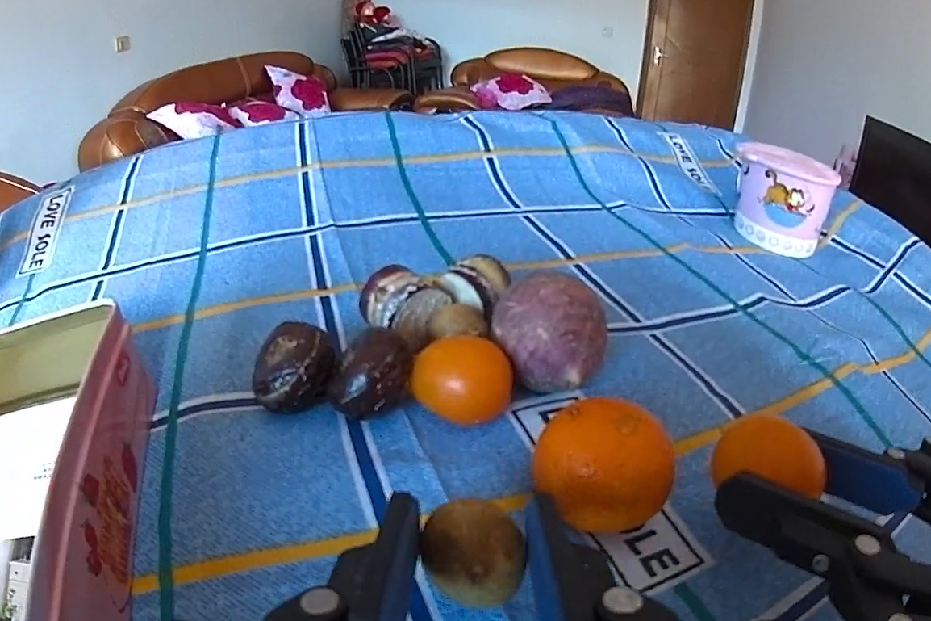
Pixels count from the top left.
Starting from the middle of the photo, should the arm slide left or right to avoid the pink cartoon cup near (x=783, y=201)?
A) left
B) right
A
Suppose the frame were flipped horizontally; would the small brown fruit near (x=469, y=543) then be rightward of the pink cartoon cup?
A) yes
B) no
A
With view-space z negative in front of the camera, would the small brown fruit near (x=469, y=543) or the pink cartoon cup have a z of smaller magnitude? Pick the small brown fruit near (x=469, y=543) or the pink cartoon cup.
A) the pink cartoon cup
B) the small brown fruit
B
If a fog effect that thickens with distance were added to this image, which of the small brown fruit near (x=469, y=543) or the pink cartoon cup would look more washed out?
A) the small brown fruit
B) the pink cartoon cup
B
